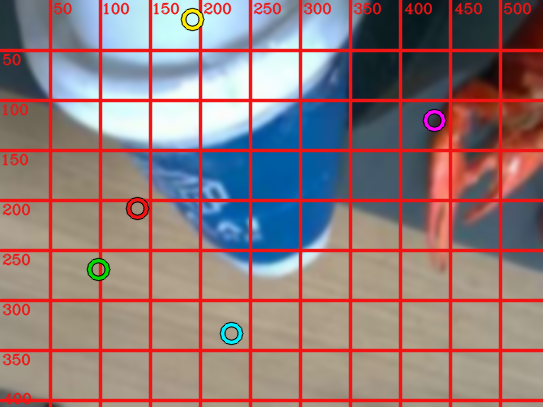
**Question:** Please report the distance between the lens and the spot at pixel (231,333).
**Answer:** ~327 millimetres

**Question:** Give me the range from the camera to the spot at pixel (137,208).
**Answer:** ~254 millimetres

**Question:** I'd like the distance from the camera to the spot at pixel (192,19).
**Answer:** ~94 millimetres

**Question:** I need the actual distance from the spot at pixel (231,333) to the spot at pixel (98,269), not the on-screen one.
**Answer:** ~90 millimetres

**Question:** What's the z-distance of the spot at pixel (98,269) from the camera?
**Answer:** ~285 millimetres

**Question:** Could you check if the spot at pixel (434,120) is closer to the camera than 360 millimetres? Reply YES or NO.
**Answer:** YES

